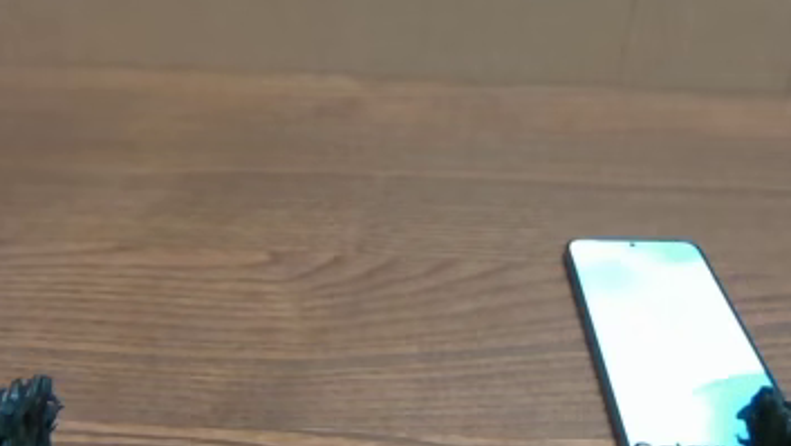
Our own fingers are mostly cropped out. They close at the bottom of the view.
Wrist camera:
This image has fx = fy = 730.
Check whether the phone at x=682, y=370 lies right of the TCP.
yes

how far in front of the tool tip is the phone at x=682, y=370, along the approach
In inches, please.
~7.1 in

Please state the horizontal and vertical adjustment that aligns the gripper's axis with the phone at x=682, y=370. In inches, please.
right: 4.8 in; down: 5.9 in

